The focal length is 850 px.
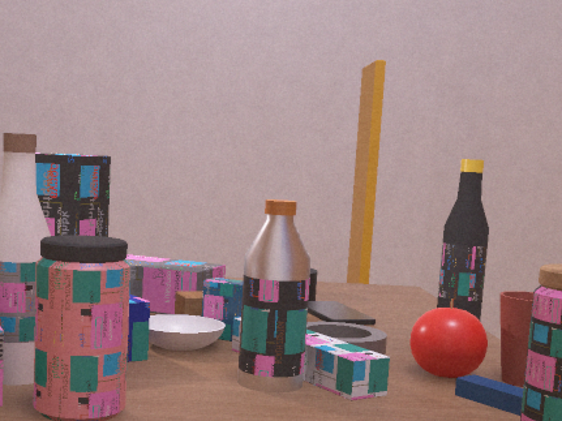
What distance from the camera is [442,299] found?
1.189 meters

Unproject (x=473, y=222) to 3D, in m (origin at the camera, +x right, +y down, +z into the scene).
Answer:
(0.260, 0.017, 1.170)

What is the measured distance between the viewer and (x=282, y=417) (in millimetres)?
719

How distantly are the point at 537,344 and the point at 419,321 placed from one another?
25.0 cm

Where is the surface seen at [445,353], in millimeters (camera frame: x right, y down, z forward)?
(166, 146, 867)

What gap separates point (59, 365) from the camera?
65.5 cm

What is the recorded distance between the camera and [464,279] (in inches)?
46.13

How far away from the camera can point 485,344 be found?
0.884 m

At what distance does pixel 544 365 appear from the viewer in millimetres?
649

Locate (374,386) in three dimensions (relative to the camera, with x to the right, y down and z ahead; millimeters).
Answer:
(89, 167, 801)

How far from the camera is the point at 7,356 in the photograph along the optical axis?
75.6 centimetres

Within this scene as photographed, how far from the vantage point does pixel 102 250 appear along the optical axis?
65.8cm

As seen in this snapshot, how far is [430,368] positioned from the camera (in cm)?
88.3
